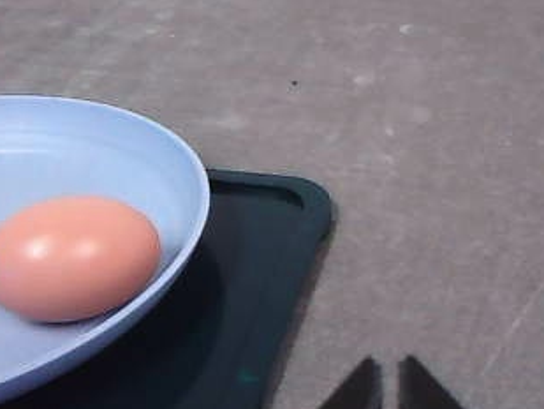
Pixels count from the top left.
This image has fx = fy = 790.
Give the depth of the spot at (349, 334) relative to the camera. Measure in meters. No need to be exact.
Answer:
About 0.30 m
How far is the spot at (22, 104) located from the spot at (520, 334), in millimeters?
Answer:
About 252 mm
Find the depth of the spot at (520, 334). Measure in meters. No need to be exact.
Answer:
About 0.29 m
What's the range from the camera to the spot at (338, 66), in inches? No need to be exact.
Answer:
About 19 in
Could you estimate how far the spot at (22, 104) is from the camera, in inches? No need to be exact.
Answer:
About 16 in
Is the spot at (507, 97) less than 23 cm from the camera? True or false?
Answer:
False
